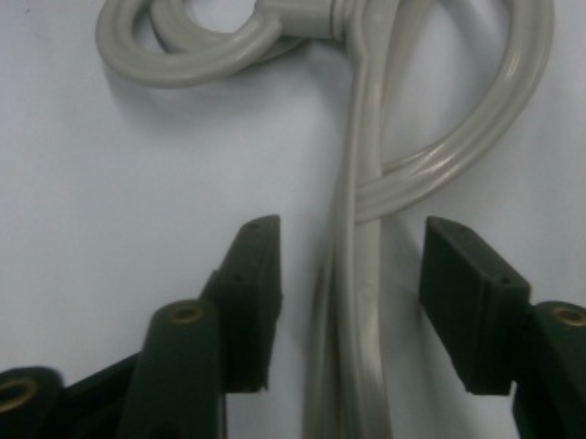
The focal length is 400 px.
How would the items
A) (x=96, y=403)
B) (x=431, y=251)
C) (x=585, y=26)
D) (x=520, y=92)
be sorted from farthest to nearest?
(x=585, y=26) → (x=520, y=92) → (x=431, y=251) → (x=96, y=403)

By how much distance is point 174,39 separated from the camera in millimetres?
142

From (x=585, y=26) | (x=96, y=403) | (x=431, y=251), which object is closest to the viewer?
(x=96, y=403)

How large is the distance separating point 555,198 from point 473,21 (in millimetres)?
70

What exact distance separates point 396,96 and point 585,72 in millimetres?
65

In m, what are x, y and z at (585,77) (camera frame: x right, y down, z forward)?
(0.098, -0.048, 0.127)

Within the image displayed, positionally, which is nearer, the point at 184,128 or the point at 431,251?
the point at 431,251

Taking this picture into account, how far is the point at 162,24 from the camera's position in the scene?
14.5 cm

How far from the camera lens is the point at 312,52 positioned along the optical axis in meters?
0.139

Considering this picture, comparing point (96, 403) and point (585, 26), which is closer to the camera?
point (96, 403)

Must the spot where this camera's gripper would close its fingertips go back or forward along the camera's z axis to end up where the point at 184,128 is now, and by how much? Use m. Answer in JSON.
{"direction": "forward", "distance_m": 0.023}

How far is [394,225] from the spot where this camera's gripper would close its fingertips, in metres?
0.017

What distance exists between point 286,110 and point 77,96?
0.073 meters

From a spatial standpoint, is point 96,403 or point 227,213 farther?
point 227,213

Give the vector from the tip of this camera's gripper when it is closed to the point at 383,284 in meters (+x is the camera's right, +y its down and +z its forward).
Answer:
(0.011, 0.012, 0.002)

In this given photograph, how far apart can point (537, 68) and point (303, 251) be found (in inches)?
3.42

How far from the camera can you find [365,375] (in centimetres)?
9.7

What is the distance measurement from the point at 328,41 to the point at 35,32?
0.109m

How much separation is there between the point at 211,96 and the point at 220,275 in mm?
84

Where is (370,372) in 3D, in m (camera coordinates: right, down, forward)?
(0.019, 0.038, 0.097)

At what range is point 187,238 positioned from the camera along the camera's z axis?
12.3 cm

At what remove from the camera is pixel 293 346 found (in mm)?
111

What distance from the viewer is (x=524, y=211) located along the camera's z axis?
0.116 m

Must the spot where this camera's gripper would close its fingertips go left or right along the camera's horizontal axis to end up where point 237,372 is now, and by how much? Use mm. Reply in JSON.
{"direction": "left", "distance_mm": 25}

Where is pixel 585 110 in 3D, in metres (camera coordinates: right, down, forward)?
(0.095, -0.036, 0.124)

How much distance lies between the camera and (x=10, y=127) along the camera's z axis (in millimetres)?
140

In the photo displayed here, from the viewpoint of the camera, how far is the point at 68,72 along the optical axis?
145 mm
